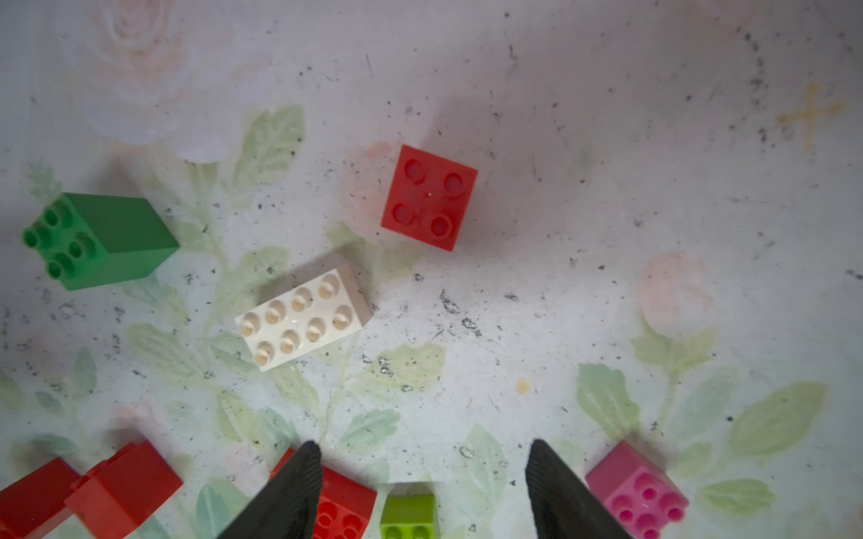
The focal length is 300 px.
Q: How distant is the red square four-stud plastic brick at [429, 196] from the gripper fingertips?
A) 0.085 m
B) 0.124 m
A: A
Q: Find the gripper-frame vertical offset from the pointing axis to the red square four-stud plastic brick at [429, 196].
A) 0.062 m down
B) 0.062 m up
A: B
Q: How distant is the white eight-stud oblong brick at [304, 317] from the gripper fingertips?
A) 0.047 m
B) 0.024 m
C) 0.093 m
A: C
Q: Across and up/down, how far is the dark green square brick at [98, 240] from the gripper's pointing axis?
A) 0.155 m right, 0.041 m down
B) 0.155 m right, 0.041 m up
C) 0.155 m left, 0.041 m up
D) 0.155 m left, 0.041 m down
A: C
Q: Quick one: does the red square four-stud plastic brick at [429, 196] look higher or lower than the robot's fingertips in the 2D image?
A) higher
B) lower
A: A
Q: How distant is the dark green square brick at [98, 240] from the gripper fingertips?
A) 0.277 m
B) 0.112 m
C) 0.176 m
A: C
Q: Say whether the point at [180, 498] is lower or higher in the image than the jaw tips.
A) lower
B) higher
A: A
